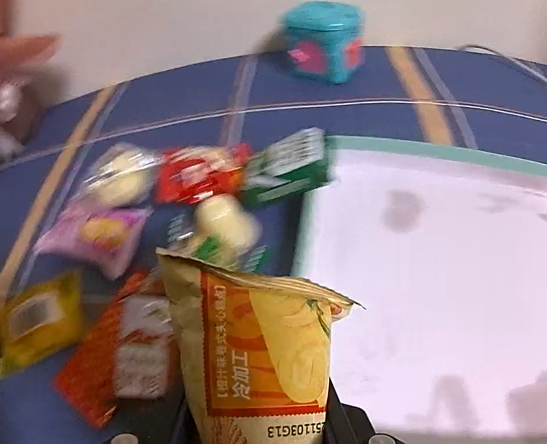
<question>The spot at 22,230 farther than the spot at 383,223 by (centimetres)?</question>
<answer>7</answer>
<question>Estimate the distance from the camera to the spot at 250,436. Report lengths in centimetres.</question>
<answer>7</answer>
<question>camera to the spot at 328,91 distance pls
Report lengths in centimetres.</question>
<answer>40</answer>
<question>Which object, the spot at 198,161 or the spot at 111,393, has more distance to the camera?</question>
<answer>spot at 198,161</answer>
